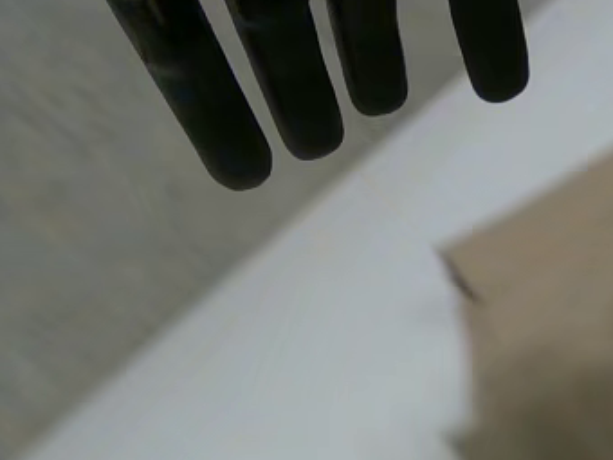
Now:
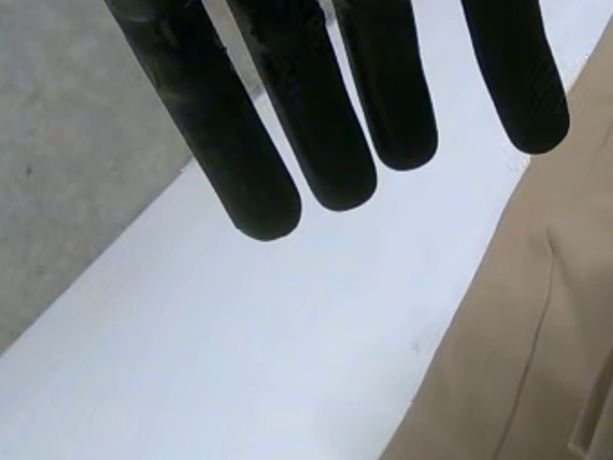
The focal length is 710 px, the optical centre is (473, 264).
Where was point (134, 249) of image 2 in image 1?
[276, 286]
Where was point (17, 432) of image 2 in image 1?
[157, 455]
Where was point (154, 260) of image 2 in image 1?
[295, 300]
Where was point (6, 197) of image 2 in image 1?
[167, 225]
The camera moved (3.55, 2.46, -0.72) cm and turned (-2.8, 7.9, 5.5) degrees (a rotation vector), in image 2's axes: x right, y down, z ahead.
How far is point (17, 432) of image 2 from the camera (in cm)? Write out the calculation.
Same point in image 1: (157, 455)
Lens distortion: too large to triangulate
Depth ≈ 53.3 cm
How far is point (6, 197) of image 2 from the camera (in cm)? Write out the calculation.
Same point in image 1: (167, 225)
Lens distortion: too large to triangulate
Depth ≈ 65.2 cm
